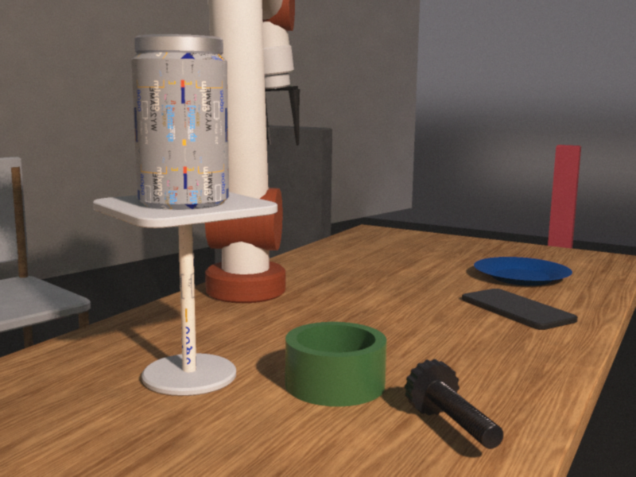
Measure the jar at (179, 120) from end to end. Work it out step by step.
True span ≈ 14.8 cm
Edges: (178, 34), (182, 209)
Span in the image = √((182 − 178)² + (209 − 34)²) = 175 px
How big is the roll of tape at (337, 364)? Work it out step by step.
True span ≈ 9.4 cm
Edges: (285, 364), (385, 364)
Span in the image = 385 − 285 = 100 px
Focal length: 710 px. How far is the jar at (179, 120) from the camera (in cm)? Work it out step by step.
Depth = focal length × true span / span in the image = 710 × 14.8 / 175 = 60.0 cm
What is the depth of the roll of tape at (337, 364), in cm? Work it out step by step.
Depth = focal length × true span / span in the image = 710 × 9.4 / 100 = 66.7 cm
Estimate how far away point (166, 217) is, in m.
0.591
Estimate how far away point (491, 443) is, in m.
0.542
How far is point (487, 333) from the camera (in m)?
0.843
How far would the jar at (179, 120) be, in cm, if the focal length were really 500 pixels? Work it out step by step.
Depth = focal length × true span / span in the image = 500 × 14.8 / 175 = 42.3 cm
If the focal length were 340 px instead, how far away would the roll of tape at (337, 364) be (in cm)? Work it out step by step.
Depth = focal length × true span / span in the image = 340 × 9.4 / 100 = 32.0 cm
